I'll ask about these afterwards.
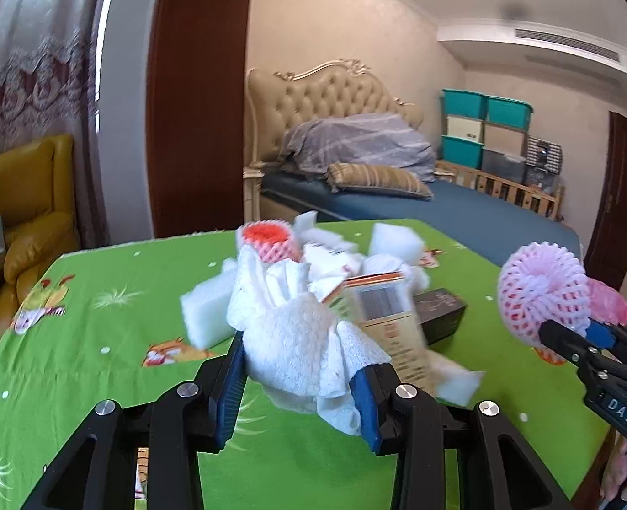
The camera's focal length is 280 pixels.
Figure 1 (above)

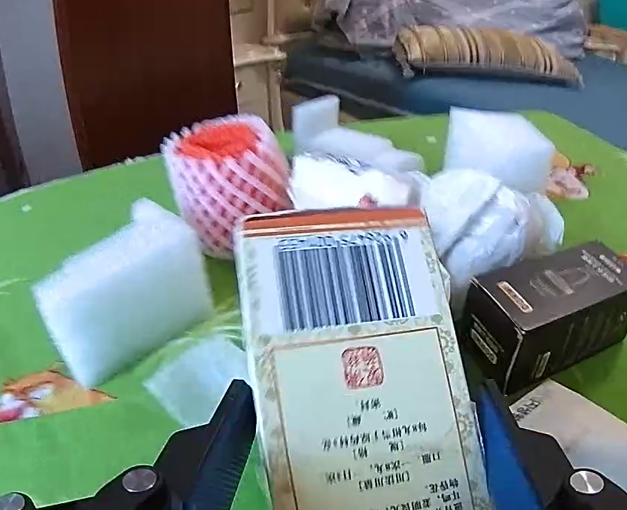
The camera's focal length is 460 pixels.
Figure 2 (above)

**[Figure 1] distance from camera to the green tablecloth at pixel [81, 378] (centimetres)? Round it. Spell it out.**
eighteen centimetres

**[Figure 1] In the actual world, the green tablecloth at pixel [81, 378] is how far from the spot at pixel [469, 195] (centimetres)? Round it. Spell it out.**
two hundred twenty-one centimetres

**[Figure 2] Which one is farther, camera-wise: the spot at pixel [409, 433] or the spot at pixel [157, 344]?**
the spot at pixel [157, 344]

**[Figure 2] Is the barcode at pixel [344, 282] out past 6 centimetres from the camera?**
yes

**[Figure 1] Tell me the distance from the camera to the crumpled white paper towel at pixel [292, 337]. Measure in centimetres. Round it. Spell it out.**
nine centimetres

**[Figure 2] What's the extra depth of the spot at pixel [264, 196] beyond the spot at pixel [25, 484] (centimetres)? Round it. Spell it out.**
ten centimetres

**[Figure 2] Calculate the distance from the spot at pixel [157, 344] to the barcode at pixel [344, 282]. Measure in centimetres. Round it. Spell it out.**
fourteen centimetres

